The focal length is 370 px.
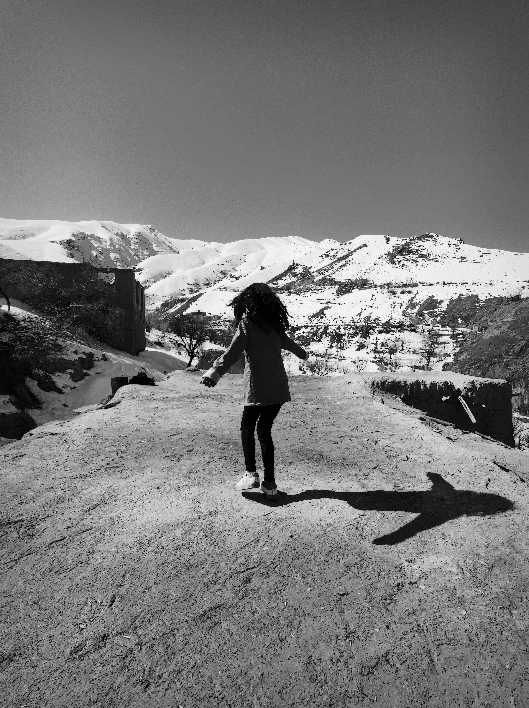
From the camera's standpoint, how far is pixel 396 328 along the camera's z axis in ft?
151

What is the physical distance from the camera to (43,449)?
11.5 feet

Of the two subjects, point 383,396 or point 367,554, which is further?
point 383,396

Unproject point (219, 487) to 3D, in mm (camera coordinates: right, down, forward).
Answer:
(-338, 1005, 2799)

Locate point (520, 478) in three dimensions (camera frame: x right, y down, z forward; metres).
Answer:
(1.94, 0.95, 2.83)

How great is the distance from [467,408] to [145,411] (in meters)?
5.17

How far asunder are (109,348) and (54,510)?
24708 millimetres

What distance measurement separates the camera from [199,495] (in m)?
2.64

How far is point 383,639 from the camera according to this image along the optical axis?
1384 millimetres

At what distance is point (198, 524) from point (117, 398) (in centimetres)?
475

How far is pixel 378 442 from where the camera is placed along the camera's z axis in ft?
12.8

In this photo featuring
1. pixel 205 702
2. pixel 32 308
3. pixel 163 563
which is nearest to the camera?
pixel 205 702

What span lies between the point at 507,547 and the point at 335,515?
89 cm

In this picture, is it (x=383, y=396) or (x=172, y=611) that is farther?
(x=383, y=396)

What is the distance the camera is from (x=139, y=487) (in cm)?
278

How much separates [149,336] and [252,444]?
39.0 metres

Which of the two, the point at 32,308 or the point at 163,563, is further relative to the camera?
the point at 32,308

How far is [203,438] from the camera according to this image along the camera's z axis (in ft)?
13.4

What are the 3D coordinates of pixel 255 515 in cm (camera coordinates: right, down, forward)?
(-5, 100, 230)

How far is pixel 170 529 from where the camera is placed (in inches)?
84.4

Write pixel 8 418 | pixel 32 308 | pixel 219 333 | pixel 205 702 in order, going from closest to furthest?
pixel 205 702
pixel 8 418
pixel 32 308
pixel 219 333

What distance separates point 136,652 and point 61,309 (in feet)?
83.4

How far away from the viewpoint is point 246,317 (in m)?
2.78
